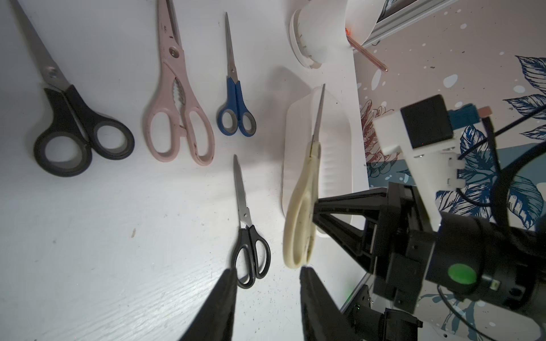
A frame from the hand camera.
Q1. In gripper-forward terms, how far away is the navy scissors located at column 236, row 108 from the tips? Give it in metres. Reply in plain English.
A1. About 0.218 m along the axis.

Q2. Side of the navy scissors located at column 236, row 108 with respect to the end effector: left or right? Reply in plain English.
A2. Left, judging by the image.

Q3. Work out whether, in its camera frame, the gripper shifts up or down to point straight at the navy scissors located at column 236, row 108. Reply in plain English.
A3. Go up.

